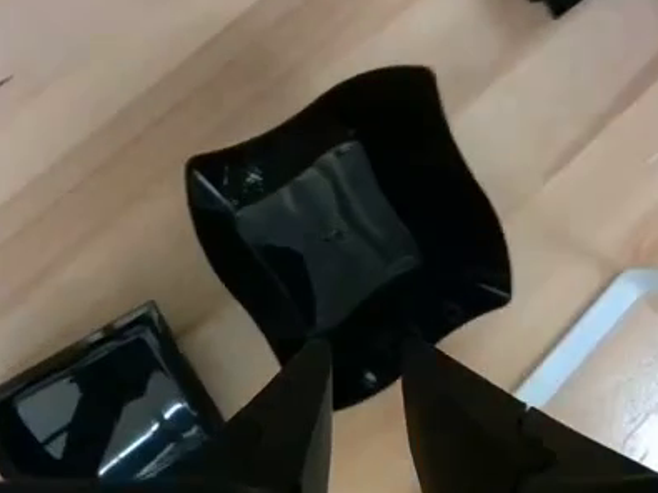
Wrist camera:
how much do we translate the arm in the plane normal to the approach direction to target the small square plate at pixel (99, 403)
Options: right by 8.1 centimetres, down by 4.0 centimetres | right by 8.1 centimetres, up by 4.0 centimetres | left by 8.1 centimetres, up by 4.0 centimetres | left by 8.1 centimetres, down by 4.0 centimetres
left by 8.1 centimetres, down by 4.0 centimetres
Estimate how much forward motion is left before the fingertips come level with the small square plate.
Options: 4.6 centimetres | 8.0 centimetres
4.6 centimetres
